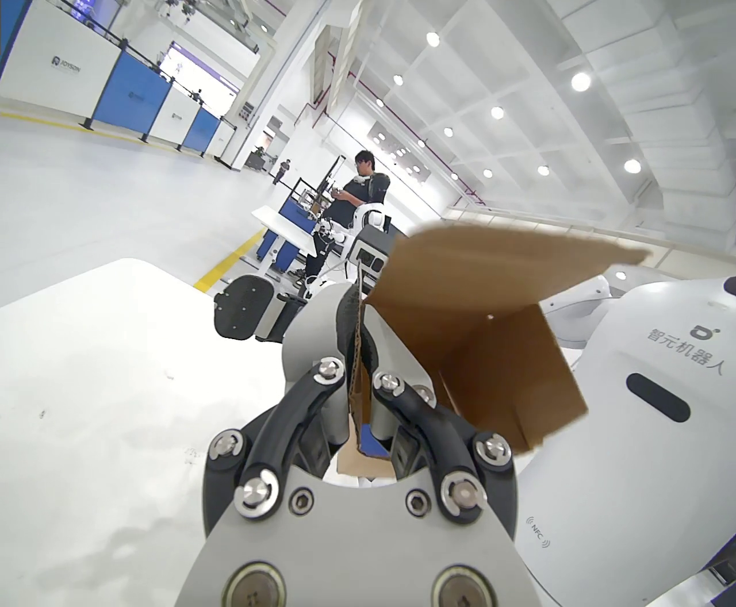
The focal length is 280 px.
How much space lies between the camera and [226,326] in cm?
22.1

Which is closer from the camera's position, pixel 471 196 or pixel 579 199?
pixel 579 199

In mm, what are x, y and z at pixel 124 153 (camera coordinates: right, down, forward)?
(-2938, -1980, 3248)

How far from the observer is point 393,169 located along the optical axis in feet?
21.28

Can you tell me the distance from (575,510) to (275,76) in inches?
272.01

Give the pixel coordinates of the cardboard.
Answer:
(489, 322)

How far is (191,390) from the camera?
0.43 metres

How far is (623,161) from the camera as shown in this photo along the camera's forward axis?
10.589 feet

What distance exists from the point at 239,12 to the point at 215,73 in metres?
1.22

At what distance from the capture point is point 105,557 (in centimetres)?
21.8

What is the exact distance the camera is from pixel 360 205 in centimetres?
251.2

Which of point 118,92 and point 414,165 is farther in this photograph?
point 414,165

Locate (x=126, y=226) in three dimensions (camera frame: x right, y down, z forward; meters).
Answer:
(-1.796, -0.656, 2.046)

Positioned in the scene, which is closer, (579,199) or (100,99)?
(100,99)

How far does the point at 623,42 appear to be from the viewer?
204.2 cm

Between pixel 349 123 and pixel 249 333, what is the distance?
7675 millimetres

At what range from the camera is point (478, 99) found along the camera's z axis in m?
4.42

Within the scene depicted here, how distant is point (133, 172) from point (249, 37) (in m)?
4.33
